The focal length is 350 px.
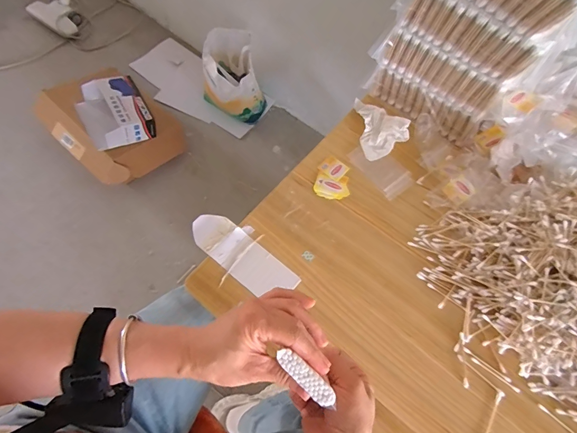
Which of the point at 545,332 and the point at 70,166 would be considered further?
the point at 70,166

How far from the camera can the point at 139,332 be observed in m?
0.307

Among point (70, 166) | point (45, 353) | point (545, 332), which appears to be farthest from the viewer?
point (70, 166)

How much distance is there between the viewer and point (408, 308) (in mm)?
553

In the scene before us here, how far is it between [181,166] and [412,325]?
1123 mm

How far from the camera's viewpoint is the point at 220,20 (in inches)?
95.29

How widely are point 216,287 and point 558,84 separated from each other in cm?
65.7

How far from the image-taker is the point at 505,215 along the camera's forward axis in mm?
587

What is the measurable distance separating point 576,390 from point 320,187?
473mm

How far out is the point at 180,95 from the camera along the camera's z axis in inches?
82.82

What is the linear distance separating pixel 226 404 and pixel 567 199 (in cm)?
85.1

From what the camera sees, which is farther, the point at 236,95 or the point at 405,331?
the point at 236,95

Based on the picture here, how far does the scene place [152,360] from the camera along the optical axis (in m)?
0.302

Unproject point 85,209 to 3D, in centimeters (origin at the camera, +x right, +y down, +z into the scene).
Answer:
(-79.9, -2.6, 134.0)

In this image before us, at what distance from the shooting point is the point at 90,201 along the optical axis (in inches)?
53.10

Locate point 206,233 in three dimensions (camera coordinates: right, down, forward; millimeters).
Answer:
(-133, 28, 558)

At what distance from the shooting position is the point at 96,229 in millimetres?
1288

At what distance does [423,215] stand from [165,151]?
1.107 m

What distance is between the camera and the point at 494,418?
1.638 feet

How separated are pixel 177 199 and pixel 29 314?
1.017 m

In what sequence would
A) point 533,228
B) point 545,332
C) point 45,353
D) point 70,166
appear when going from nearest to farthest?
point 45,353 < point 545,332 < point 533,228 < point 70,166

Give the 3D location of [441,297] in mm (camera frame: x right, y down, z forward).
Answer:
(239, 127, 561)

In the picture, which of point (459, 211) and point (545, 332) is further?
point (459, 211)
